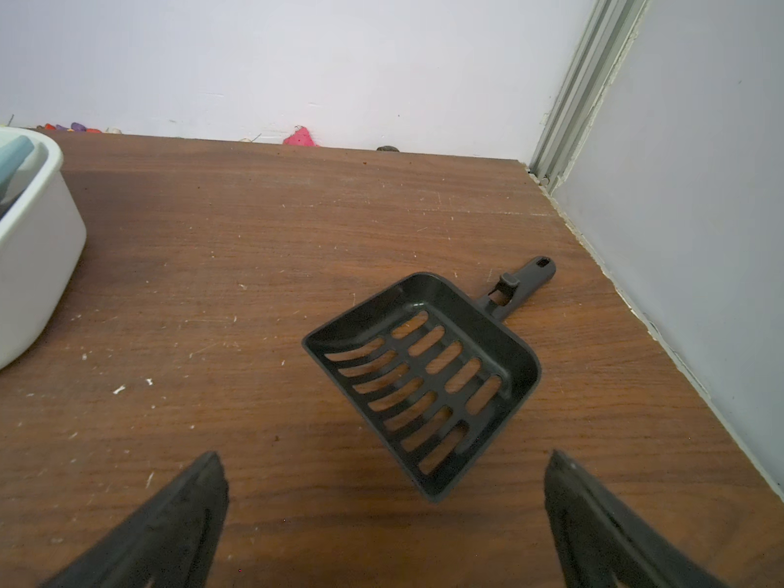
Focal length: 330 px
Tell me whether the white storage box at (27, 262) is above or below the gripper axis in the wrist view, and how far. -> Moving 20 mm up aligns it.
how far left or right do the fingers have to go to be in line with the black slotted scoop -> Around 24 mm to the right.
Is the white storage box further left than the gripper is? -> yes
